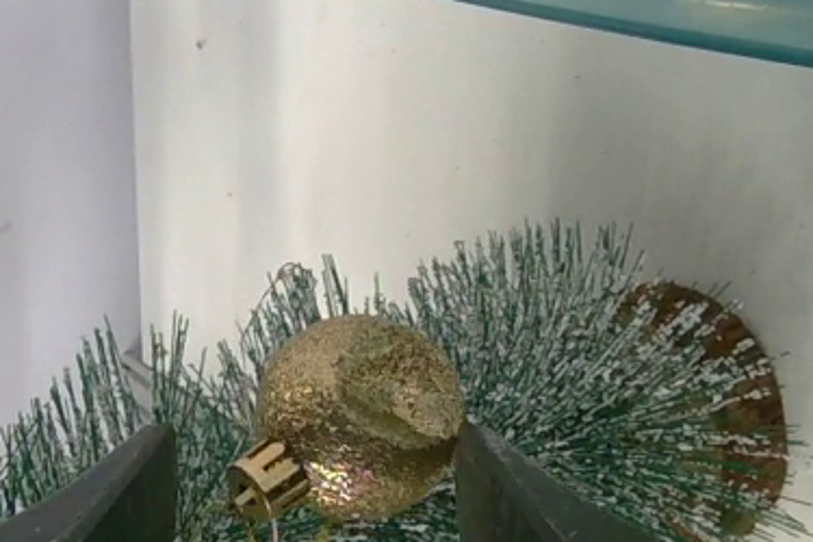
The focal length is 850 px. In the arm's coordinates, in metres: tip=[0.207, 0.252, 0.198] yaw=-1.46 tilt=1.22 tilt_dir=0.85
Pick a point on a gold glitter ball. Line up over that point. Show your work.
Gold glitter ball: at (363, 399)
Spot straight below the gripper: (315, 441)
Error right in the picture ≈ 0.007 m
Error up in the picture ≈ 0.007 m
Picture right, in the arm's axes = (cos(yaw), sin(yaw)) = (cos(-1.46), sin(-1.46)) = (0.111, -0.994)
Picture up, in the arm's axes = (-sin(yaw), cos(yaw)) = (0.994, 0.111)
Move = error right × picture right + error up × picture up = 0.007 × (0.111, -0.994) + 0.007 × (0.994, 0.111) = (0.008, -0.006) m
New position = tip + move = (0.207, 0.252) + (0.008, -0.006) = (0.215, 0.246) m
Length of the move = √(0.008² + (-0.006)²) = 0.010 m
Lined up before moving (within 0.02 m)? 0.010 < 0.02, so yes
